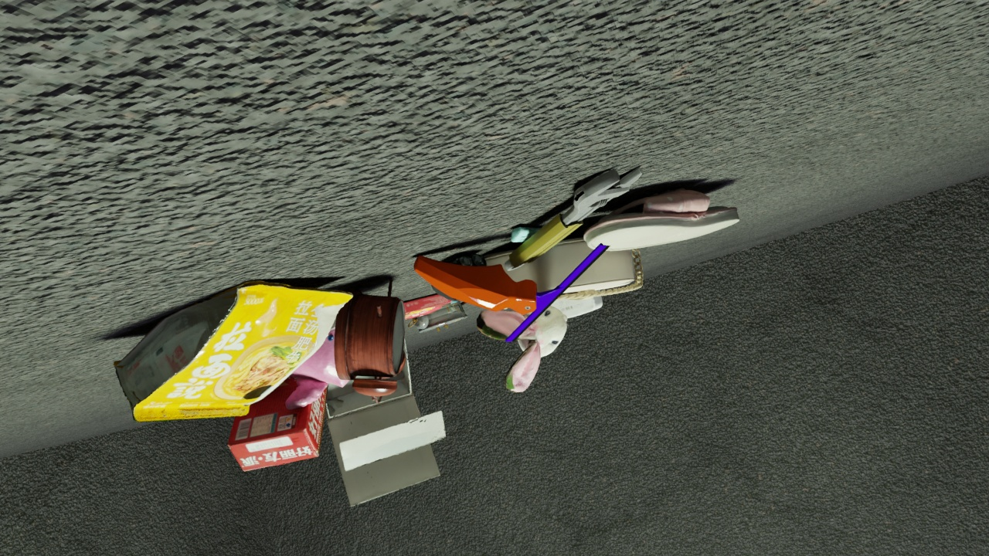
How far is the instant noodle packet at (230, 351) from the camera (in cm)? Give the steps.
Opposite edges: (121, 385), (351, 295)
Real size parallel to the image plane: about 27.8 cm
Size in the image = sqrt((351 - 121)^2 + (385 - 295)^2) = 247 px
Focal length: about 710 px
Depth = focal length * real size / size in the image = 710 * 27.8 / 247 = 79.9 cm
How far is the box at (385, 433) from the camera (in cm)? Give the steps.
Opposite edges: (332, 387), (372, 500)
Real size parallel to the image plane: about 21.2 cm
Size in the image = sqrt((372 - 332)^2 + (500 - 387)^2) = 120 px
Depth = focal length * real size / size in the image = 710 * 21.2 / 120 = 125.4 cm
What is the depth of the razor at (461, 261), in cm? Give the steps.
Opposite edges: (435, 290), (478, 250)
Real size parallel to the image plane: about 7.9 cm
Size in the image = sqrt((478 - 435)^2 + (290 - 250)^2) = 59 px
Depth = focal length * real size / size in the image = 710 * 7.9 / 59 = 95.1 cm
